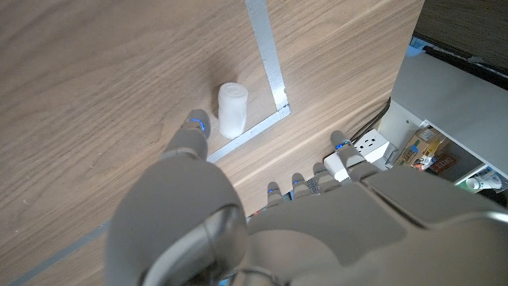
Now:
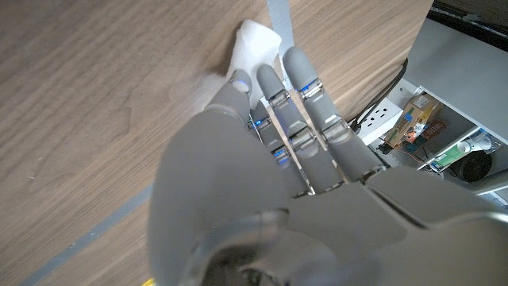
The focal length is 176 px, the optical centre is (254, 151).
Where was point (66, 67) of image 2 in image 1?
[130, 98]
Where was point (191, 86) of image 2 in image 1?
[206, 112]
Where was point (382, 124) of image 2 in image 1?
[370, 152]
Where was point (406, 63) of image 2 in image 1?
[389, 102]
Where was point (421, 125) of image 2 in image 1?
[428, 157]
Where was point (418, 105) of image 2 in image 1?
[424, 138]
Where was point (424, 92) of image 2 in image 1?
[429, 126]
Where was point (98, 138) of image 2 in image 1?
[138, 143]
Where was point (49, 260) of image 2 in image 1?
[80, 237]
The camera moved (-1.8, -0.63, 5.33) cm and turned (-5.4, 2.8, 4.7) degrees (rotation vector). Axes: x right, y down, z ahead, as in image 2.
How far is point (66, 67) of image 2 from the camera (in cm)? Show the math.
Same point in image 1: (130, 98)
Lens distortion: small, but non-square pixels can throw off triangulation
Depth by eye ≈ 10.8 cm
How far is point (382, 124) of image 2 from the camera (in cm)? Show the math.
Same point in image 1: (370, 152)
Lens distortion: small
Without the rotation = (370, 152) rotated by (5.4, -2.8, -4.7) degrees = (358, 127)
Shift in x = 358 - 382 = -24 px
Pixels from centre = 358 - 254 = 104 px
Depth = (focal length * move right - pixels from centre * move ahead) / shift = (176 * (-1.8) - 104 * 5.33) / (-24) = (-316.8 - 554.32) / (-24) = -871.12 / (-24) = 36.3 cm
